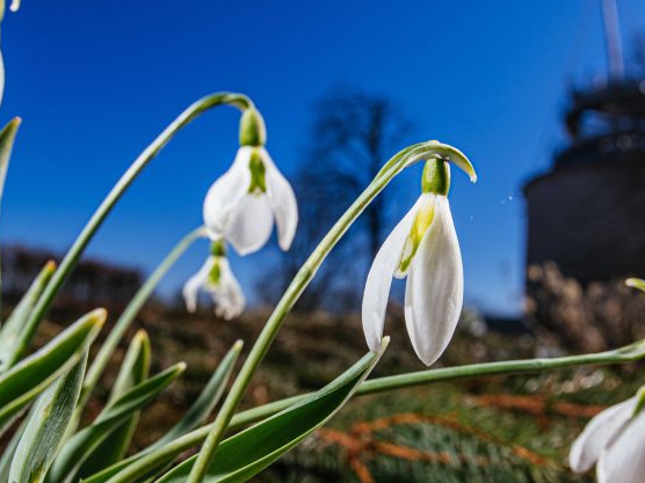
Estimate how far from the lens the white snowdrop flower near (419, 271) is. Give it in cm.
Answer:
around 13.0 cm
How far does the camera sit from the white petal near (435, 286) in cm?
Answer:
around 13.0 cm
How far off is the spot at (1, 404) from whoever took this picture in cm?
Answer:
around 15.4 cm
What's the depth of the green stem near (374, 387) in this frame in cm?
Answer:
around 15.5 cm
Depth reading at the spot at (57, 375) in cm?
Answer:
around 15.2 cm
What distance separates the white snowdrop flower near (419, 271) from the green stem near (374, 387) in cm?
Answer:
around 3.3 cm
